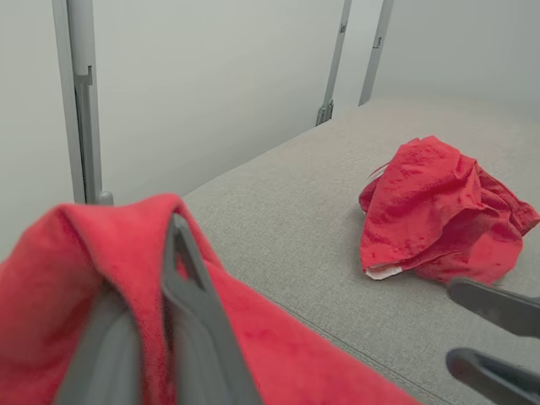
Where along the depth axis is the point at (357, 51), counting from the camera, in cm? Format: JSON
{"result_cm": 152.6}
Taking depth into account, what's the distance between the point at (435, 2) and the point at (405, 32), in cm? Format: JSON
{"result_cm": 11.6}
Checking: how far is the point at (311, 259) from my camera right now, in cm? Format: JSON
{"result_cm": 51.3}
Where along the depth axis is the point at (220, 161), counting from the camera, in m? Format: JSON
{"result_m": 1.155}
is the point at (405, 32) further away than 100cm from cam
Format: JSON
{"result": true}
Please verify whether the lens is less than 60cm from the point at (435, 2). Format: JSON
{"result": false}
